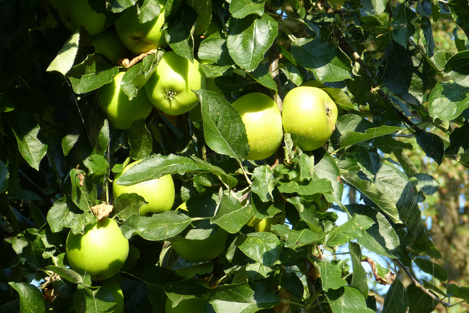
Along the camera's depth axis, how much farther is the spot at (388, 186) than the green leaf at (171, 167) (cm)? A rough figure will do. Depth difference is 15 centimeters.
distance the green apple at (260, 124) and the dark green leaf at (222, 125)
Give it in cm. A rough figure will do. That's roughly 5 centimeters.
distance camera the green apple at (260, 124)
Give it in cm. A rough figure will do. 73 centimeters or so.
From the green leaf at (171, 167), how far is the spot at (65, 214) (cm)? A rough figure will do. Just about 16 centimeters.
How far does the camera sit from the spot at (345, 65) (cm)? A rough figure will do. Depth: 76 centimeters.
Tell me if the dark green leaf at (222, 125) is beyond 40 centimeters from the camera. yes
